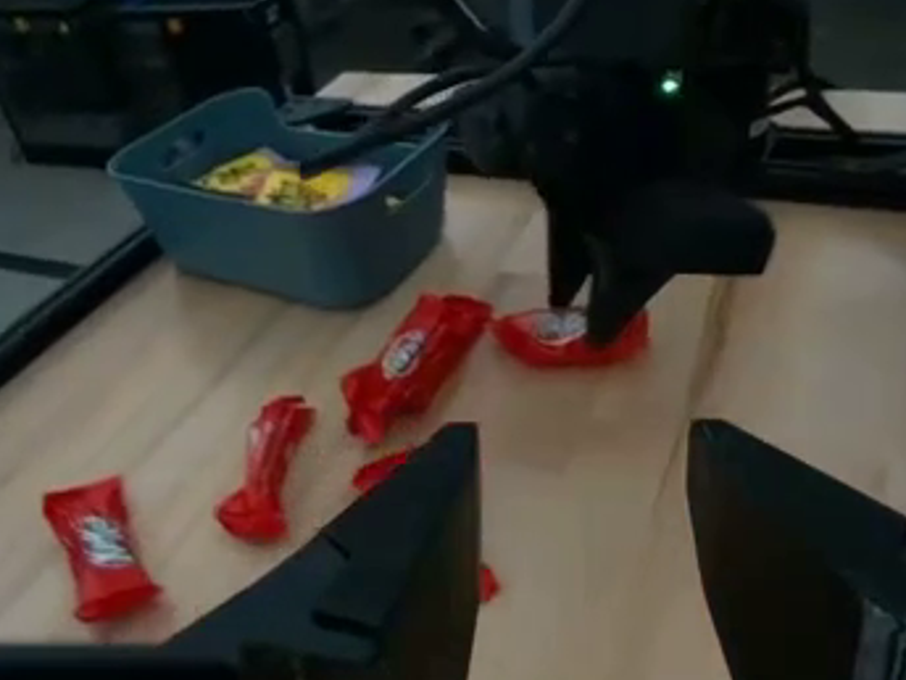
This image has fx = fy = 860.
true width of the red candy packet at pixel (393, 386) (centimeters): 3.4
sensor-to-teal bin at pixel (327, 256) distance (centimeters): 49.2
3D distance between the teal bin at pixel (327, 256) and the red candy packet at pixel (393, 386) (centimeters): 10.2
